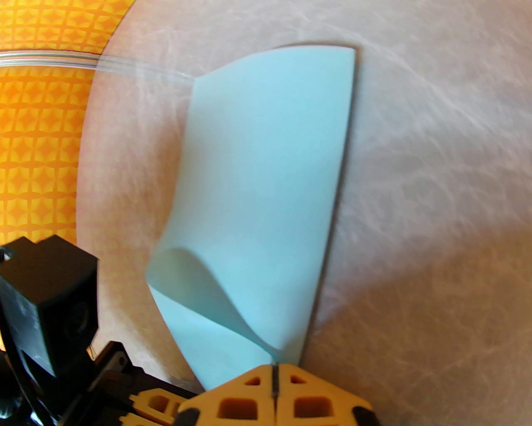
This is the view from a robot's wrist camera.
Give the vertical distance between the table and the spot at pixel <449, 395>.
0.0 in.
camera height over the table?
2.8 in.
